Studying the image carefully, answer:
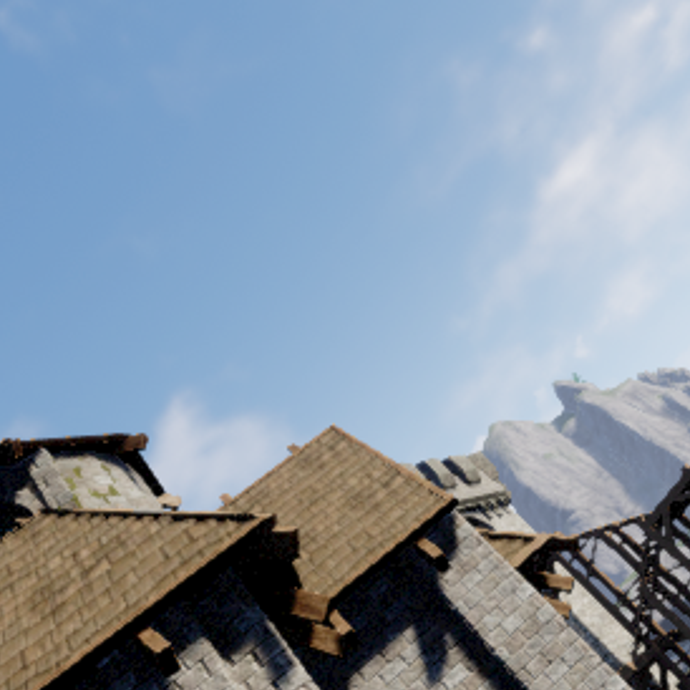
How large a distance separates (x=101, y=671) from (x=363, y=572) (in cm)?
394

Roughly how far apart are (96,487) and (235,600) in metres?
6.77

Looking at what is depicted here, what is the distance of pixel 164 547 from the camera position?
860 centimetres

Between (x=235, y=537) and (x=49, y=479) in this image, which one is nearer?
(x=235, y=537)

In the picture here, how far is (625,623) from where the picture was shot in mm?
35837

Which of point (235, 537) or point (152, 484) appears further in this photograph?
point (152, 484)

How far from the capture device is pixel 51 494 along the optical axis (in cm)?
1345

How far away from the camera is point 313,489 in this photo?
1305 centimetres

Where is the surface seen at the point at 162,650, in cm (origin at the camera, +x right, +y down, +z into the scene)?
(-168, 282, 729)

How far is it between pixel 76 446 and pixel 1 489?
4.86 feet

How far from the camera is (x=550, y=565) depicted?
130 feet

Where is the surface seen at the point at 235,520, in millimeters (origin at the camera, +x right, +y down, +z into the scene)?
(-1166, 1877, 8390)

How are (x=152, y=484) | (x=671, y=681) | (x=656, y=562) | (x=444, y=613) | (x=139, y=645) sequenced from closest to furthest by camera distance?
(x=139, y=645)
(x=444, y=613)
(x=152, y=484)
(x=656, y=562)
(x=671, y=681)

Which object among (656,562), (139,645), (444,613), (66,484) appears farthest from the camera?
(656,562)

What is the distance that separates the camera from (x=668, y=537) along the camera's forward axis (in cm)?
3285

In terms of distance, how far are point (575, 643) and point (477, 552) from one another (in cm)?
164

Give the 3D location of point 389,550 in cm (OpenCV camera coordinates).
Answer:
(56, 282, 1085)

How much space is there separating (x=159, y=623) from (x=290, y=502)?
5170mm

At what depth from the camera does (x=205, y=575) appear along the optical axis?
26.0ft

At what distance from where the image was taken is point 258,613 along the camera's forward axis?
26.7ft

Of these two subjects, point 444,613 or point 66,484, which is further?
point 66,484

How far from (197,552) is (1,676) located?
2.22 meters

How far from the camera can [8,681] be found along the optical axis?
7776 millimetres
